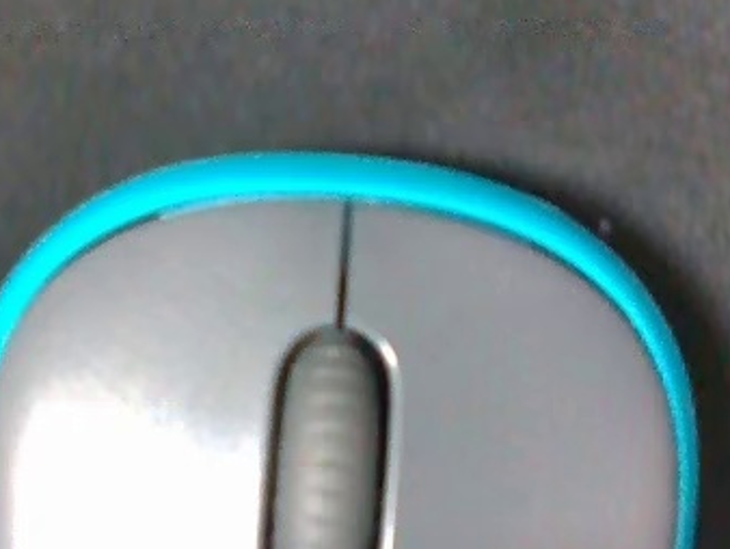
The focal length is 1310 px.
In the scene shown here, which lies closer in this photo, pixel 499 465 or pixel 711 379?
pixel 499 465

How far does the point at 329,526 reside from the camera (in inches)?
3.64

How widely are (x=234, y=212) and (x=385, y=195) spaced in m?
0.011

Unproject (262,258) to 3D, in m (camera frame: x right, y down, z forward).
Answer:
(-0.007, -0.001, 0.095)

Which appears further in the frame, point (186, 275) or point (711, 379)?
point (711, 379)

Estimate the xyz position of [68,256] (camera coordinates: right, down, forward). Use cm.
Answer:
(-2.2, -0.1, 9.7)

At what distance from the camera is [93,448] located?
0.094 meters

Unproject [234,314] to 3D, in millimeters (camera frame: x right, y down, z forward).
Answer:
(-9, 3, 94)

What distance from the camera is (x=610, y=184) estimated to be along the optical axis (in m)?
0.111

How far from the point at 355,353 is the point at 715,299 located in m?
0.037

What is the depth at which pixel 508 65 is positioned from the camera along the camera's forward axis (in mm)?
107

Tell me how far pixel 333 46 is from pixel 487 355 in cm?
2.9

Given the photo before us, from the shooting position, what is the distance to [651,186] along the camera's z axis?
112 millimetres

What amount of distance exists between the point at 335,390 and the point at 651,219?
34mm

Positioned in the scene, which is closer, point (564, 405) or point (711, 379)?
point (564, 405)

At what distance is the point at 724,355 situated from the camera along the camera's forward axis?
0.118m

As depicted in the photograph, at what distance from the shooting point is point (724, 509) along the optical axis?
12.3 cm

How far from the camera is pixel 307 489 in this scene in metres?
0.093

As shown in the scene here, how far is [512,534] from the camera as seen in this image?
0.308 ft

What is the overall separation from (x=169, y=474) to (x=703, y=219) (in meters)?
0.050
